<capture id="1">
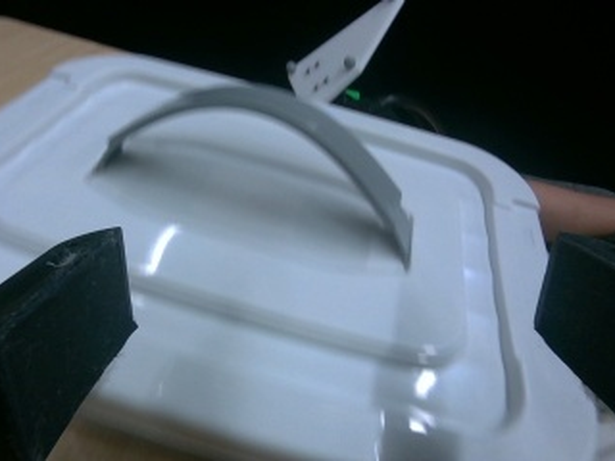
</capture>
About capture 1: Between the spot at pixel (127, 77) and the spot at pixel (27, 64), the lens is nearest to the spot at pixel (127, 77).
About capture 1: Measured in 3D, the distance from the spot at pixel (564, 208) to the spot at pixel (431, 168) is 16.9 cm.
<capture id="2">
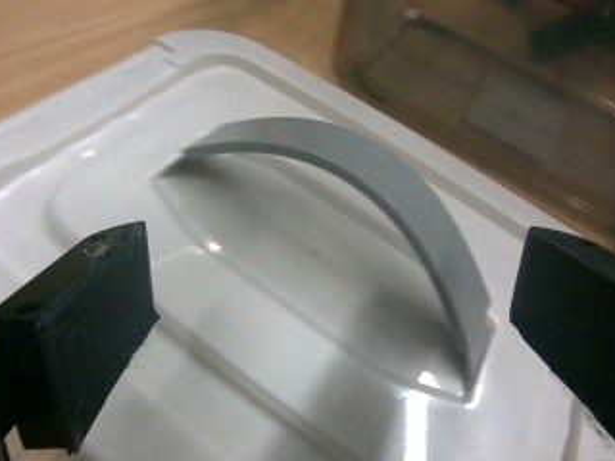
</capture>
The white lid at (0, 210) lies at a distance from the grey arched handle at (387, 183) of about 12.7 cm.
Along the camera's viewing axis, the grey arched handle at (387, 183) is 11.6 cm out.
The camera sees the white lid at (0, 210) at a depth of 13.6 cm.
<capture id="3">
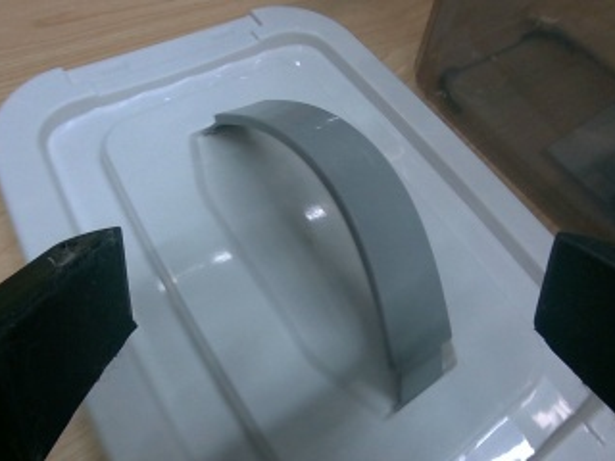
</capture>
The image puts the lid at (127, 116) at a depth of 17.9 cm.
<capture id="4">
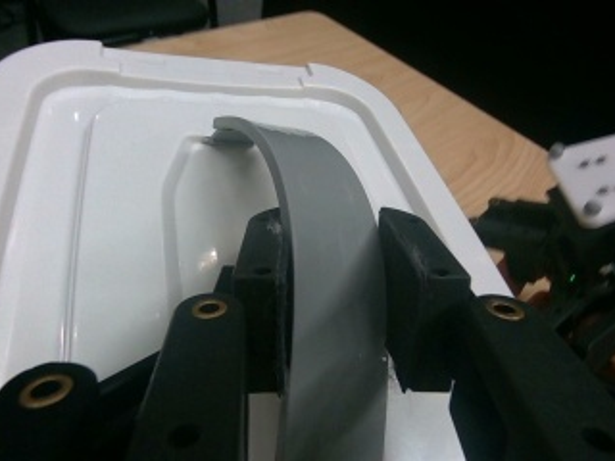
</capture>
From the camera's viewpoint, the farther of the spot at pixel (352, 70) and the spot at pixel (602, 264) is the spot at pixel (352, 70).
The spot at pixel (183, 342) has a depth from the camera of 6.1 cm.
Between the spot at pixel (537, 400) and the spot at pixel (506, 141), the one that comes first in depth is the spot at pixel (537, 400).
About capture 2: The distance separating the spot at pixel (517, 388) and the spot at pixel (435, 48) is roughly 20.9 cm.
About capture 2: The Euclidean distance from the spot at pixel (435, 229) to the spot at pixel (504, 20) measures 24.9 cm.
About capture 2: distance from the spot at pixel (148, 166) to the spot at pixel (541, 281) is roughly 13.8 cm
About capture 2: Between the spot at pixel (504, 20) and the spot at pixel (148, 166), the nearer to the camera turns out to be the spot at pixel (148, 166).
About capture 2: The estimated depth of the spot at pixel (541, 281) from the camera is 8.6 cm.
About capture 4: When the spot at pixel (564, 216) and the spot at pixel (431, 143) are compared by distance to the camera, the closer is the spot at pixel (564, 216).
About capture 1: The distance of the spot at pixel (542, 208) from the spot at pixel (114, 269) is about 33.7 cm.
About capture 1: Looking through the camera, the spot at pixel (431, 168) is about 22.8 cm away.
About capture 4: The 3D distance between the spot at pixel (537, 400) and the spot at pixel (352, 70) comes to 53.3 cm.
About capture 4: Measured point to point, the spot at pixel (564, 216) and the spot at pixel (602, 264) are 3.1 cm apart.
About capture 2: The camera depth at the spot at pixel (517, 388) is 14.5 cm.
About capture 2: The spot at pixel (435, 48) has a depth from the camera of 26.6 cm.
